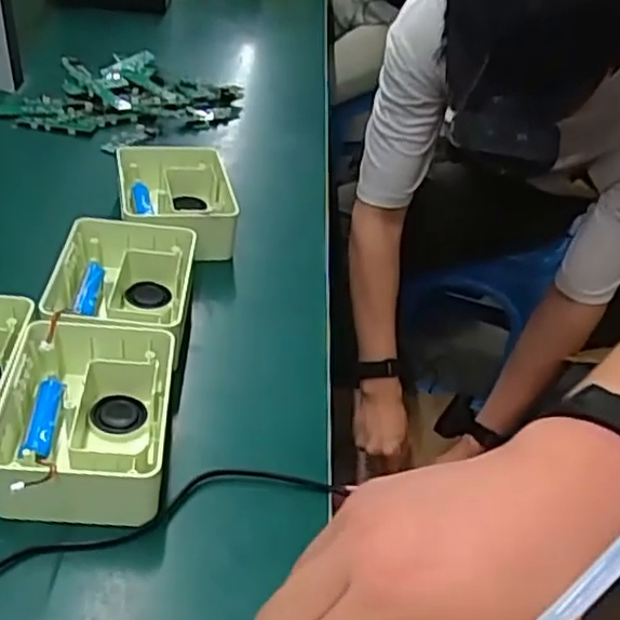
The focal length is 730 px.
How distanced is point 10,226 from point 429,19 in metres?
0.592

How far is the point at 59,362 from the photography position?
52.1cm

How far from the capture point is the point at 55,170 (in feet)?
2.956

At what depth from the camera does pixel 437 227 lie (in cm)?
134.3

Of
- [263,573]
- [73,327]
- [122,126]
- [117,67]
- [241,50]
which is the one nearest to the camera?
[263,573]

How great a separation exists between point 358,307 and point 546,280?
37.6cm

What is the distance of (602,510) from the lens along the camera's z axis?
0.294 metres

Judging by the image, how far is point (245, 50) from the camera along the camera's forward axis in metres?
1.271

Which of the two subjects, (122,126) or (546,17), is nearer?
(546,17)

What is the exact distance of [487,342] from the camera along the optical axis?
1756mm

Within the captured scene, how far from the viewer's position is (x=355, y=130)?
7.836 ft

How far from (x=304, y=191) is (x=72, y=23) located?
77.0 cm

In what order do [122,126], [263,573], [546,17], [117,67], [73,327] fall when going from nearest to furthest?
[263,573]
[73,327]
[546,17]
[122,126]
[117,67]

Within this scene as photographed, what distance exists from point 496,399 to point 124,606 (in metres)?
0.761

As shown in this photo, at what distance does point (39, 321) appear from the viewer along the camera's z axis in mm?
507

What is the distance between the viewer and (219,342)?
0.679 metres

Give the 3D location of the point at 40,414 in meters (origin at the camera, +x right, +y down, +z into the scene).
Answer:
(-0.176, 0.068, 0.460)

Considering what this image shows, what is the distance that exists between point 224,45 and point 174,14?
0.412 feet

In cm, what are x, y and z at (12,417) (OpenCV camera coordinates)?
(-19.6, 7.1, 46.3)

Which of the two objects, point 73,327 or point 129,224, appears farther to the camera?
point 129,224

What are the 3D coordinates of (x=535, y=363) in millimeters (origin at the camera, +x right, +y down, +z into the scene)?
(307, 77, 1050)

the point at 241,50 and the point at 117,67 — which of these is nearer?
the point at 117,67

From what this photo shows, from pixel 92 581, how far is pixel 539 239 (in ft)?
3.850
